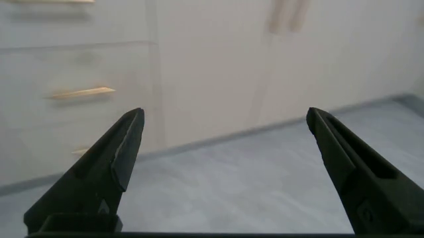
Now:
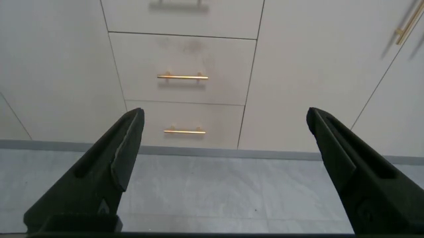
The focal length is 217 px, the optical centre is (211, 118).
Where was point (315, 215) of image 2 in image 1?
[242, 186]
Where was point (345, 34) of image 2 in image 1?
[232, 26]
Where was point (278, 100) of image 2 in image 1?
[189, 94]
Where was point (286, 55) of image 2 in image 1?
[186, 52]
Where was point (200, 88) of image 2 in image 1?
[105, 100]
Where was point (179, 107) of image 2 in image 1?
[85, 124]
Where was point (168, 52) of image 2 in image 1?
[53, 69]
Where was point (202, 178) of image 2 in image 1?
[133, 188]
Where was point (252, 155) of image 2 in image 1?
[178, 149]
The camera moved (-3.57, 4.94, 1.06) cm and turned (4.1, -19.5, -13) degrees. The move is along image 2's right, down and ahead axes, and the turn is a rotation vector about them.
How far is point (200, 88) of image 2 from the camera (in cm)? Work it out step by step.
In image 1: (105, 100)
Lens distortion: small
Without the rotation = (105, 100) rotated by (-4.1, 19.5, 13) degrees = (190, 103)
Shift in y = 103 − 88 = 15 px
Pixels from centre = 103 − 118 = -15 px
Depth = (focal length × move down − pixels from centre × move ahead) / shift = (217 × 4.94 − (-15) × 1.06) / 15 = (1071.98 − (-15.9)) / 15 = 1087.88 / 15 = 72.5 cm
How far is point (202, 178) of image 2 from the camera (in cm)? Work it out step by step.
In image 1: (133, 188)
Lens distortion: small
Without the rotation = (133, 188) rotated by (-4.1, 19.5, 13) degrees = (194, 189)
Shift in y = 189 − 178 = 11 px
Pixels from centre = 189 − 118 = 71 px
Depth = (focal length × move down − pixels from centre × move ahead) / shift = (217 × 4.94 − 71 × 1.06) / 11 = (1071.98 − 75.26) / 11 = 996.72 / 11 = 90.6 cm
